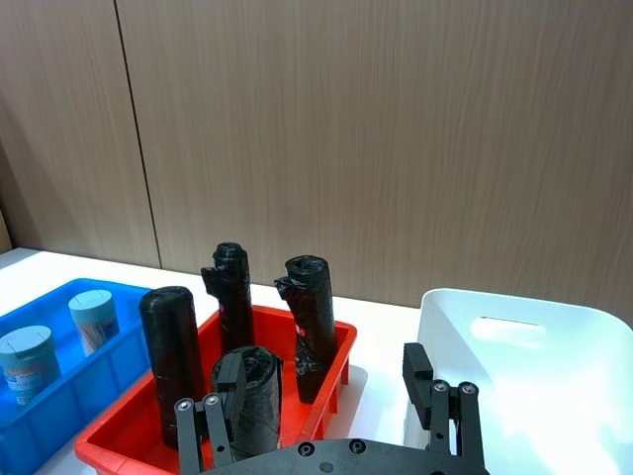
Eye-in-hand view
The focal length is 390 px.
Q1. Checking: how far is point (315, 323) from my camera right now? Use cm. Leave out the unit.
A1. 40.4

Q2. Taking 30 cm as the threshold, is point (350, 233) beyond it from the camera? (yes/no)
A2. Yes.

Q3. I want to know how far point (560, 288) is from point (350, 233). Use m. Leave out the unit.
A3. 0.309

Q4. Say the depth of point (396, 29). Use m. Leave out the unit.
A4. 0.496

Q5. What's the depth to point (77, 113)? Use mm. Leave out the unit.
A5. 689

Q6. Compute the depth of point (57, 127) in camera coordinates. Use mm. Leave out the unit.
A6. 711

